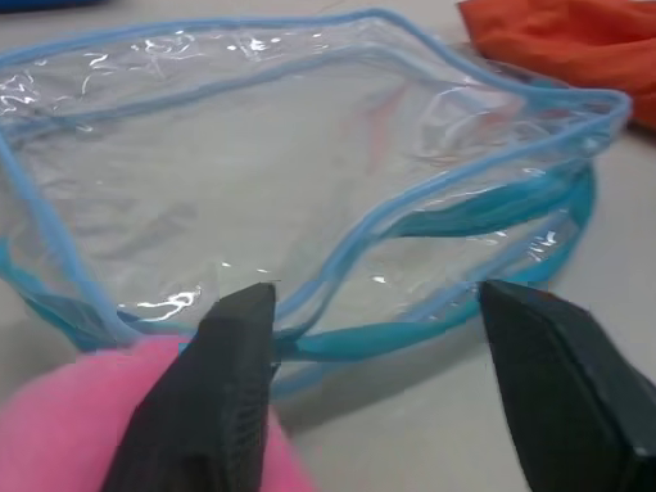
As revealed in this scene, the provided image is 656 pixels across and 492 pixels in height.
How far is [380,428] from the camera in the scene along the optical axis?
14.3 cm

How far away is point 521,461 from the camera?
3.12 inches

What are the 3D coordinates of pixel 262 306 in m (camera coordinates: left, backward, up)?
(0.011, -0.087, -0.010)

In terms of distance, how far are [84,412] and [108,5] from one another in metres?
0.402

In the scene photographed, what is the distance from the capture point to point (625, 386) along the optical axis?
0.063 meters

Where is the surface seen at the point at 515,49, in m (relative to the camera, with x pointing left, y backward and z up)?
(-0.132, -0.360, 0.139)

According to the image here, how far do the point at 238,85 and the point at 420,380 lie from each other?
0.584ft

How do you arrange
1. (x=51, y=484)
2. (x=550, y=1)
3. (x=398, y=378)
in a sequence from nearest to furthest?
(x=51, y=484) < (x=398, y=378) < (x=550, y=1)

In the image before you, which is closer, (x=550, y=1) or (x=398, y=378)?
(x=398, y=378)

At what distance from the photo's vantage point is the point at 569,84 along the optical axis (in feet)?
1.099

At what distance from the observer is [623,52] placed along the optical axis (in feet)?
1.100

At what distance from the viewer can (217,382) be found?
0.064 metres

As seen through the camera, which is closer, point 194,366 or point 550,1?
point 194,366

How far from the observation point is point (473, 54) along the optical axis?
388 millimetres

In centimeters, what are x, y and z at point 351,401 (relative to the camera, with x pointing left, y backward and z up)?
(-0.7, -14.8, -4.6)

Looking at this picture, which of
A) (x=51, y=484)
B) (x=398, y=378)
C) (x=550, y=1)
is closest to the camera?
(x=51, y=484)

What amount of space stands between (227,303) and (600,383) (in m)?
0.057

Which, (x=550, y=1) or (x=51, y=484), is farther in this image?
(x=550, y=1)

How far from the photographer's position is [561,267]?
0.205 metres

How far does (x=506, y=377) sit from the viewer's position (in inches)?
3.39

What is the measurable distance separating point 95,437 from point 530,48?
14.70 inches

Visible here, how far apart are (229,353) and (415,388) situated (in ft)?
0.324
